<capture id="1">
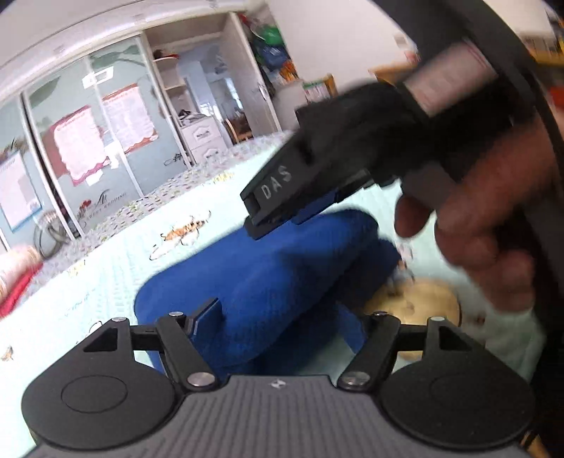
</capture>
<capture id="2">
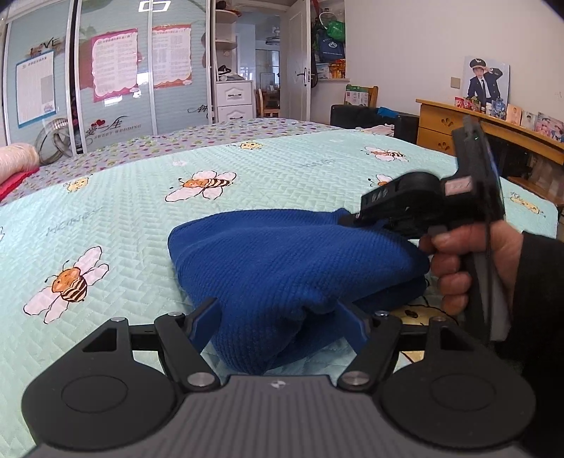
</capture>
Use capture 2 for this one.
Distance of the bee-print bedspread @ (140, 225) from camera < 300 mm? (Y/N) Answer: N
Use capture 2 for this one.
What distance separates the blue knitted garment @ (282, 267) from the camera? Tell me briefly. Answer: About 174 mm from the camera.
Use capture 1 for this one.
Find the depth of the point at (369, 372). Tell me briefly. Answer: It's roughly 62 mm from the lens.
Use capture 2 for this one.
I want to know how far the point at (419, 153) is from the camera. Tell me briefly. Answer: Somewhere near 795 mm.
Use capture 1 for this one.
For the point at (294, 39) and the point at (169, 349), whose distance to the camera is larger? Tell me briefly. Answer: That would be the point at (294, 39).
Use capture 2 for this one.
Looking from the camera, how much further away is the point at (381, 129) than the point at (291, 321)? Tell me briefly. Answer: About 1565 mm further away.
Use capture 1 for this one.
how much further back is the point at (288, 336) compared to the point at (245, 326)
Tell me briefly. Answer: Roughly 23 mm farther from the camera.
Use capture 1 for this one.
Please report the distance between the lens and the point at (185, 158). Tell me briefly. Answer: Around 2369 mm.
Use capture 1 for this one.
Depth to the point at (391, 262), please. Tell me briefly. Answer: Its depth is about 200 mm.
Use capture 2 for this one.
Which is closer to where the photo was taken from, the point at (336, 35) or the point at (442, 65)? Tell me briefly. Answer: That would be the point at (442, 65).
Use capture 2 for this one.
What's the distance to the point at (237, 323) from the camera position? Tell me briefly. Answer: Roughly 149 mm from the viewpoint.
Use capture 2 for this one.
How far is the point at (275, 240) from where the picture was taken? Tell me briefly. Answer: It's 206 mm away.
